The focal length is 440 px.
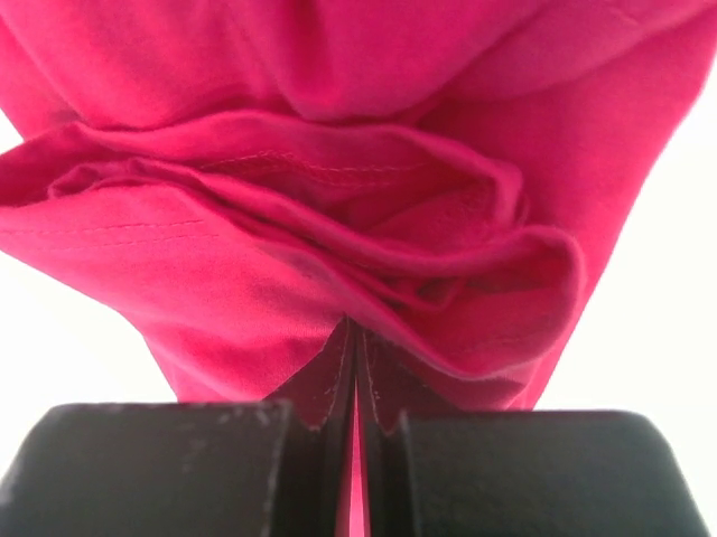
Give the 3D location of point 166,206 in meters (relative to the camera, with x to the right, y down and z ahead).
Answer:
(-0.058, -0.020, 0.130)

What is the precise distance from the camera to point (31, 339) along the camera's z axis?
0.241m

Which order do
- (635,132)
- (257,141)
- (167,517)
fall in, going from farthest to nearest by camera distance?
(257,141) > (635,132) > (167,517)

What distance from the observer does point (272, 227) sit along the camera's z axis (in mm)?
128

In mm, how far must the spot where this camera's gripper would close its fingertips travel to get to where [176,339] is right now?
64

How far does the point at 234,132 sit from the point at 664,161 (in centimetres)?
10.6

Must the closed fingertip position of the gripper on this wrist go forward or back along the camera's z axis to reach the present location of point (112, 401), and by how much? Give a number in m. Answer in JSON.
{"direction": "forward", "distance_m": 0.119}

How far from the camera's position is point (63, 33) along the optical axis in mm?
113

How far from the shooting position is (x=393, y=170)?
0.383 feet

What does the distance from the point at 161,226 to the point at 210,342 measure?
0.145 ft

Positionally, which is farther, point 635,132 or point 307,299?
point 307,299

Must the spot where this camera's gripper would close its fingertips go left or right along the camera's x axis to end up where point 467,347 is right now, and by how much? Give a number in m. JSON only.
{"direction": "right", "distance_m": 0.032}

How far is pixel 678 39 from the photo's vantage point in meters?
0.087

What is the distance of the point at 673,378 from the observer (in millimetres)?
132

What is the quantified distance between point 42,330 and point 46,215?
5.25 inches

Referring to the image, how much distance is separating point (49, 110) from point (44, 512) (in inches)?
5.70

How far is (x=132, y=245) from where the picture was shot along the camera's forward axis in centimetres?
13.6

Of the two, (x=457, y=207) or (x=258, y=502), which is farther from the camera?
(x=457, y=207)

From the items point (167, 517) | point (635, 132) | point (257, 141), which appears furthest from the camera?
point (257, 141)

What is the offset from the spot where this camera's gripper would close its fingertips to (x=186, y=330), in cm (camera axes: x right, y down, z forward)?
(-5.9, 0.2, 0.4)

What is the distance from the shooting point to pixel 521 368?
0.129m

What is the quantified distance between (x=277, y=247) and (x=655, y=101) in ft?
0.323

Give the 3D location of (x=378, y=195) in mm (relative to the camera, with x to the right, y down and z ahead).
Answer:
(5, -22, 122)

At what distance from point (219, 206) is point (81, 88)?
0.049m

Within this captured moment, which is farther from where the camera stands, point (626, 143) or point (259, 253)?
point (259, 253)

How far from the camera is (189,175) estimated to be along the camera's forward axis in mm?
126

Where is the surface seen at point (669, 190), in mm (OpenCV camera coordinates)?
(72, -20, 101)
